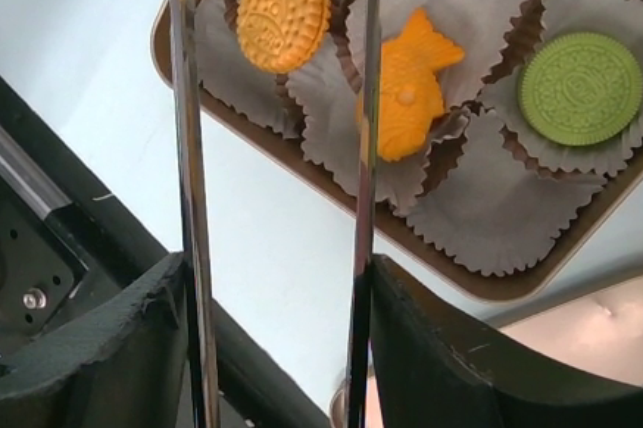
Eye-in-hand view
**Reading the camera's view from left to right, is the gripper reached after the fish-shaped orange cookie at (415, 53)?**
No.

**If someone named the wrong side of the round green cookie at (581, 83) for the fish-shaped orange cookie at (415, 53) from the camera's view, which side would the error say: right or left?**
Right.

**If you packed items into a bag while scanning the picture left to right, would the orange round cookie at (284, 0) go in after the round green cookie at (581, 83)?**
No.

